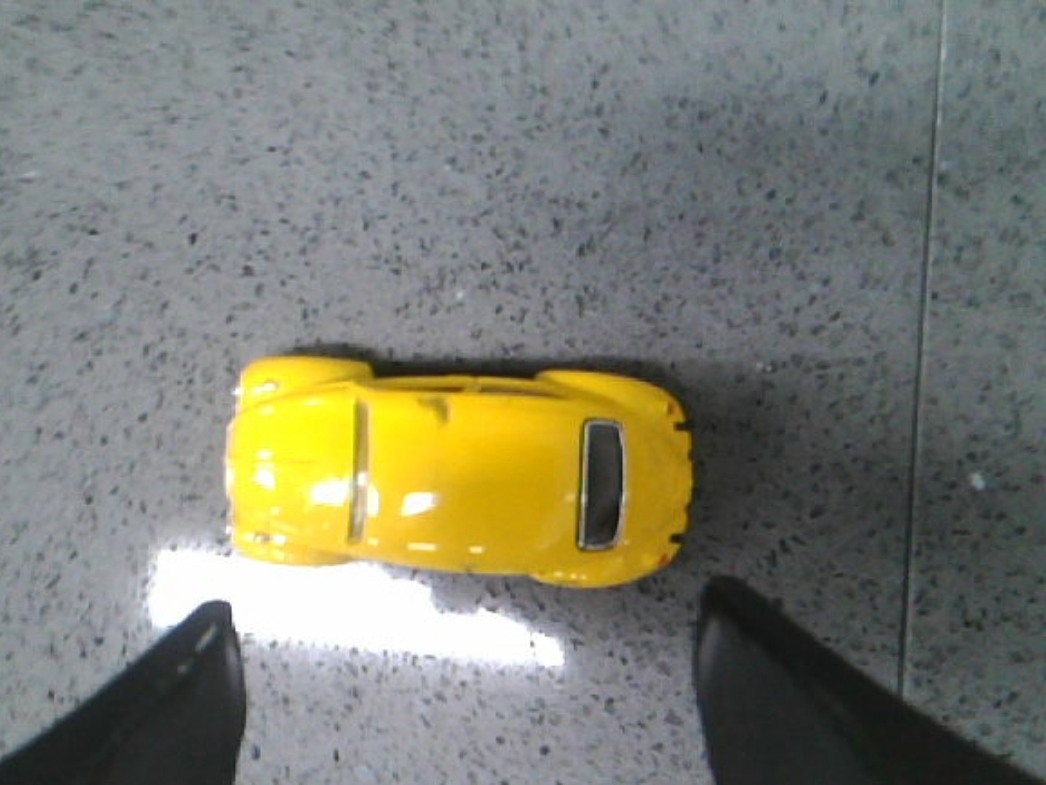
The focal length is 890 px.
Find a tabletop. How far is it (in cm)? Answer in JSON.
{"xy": [923, 362], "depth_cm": 20.2}
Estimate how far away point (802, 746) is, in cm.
8.4
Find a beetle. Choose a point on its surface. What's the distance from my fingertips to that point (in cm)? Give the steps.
Where the fingertips would meet: pixel (484, 657), depth: about 11.7 cm
Beetle: pixel (458, 494), depth: about 18.2 cm
Forward = object depth - fingertip depth = 18.2 - 11.7 = 6.5 cm
Right of the fingertips: about -0.4 cm
Down from the fingertips: about -1.5 cm
Total distance = sqrt(forward^2 + right^2 + down^2) = sqrt(6.5^2 + (-0.4)^2 + (-1.5)^2) = 6.7 cm
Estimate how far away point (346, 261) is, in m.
0.219
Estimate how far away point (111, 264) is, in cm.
22.6
